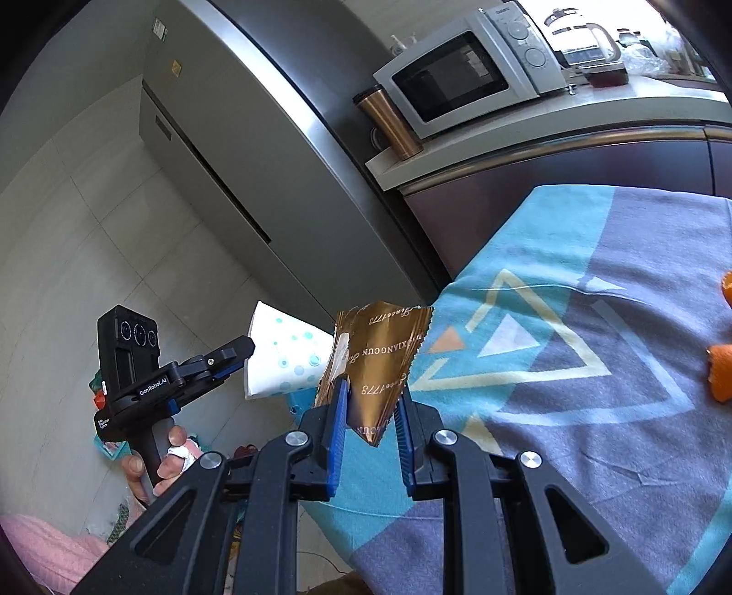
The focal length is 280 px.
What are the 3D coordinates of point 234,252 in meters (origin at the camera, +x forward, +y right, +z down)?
(1.232, -0.649, -0.315)

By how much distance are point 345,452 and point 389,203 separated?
0.61m

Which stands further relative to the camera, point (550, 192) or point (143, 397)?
point (550, 192)

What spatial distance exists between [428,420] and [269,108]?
691 mm

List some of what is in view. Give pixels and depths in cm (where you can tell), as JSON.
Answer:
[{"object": "gold snack wrapper", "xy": [379, 362], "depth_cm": 11.2}, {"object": "patterned tablecloth", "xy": [595, 458]}]

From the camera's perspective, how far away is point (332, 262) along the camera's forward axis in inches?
33.38

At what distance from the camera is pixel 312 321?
1.35 metres

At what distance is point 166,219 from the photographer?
1062 mm

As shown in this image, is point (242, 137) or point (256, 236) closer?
point (242, 137)

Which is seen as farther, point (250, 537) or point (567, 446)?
point (567, 446)

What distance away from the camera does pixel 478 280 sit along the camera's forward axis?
10.10 inches

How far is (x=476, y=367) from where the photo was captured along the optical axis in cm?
19.6

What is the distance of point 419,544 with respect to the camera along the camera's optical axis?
12.3cm

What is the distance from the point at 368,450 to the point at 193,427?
4.599ft

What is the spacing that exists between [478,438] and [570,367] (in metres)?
0.08

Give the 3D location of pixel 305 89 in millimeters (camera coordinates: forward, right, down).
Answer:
(503, -152, -555)

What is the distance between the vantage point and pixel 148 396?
156 mm

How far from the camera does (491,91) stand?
0.45 meters
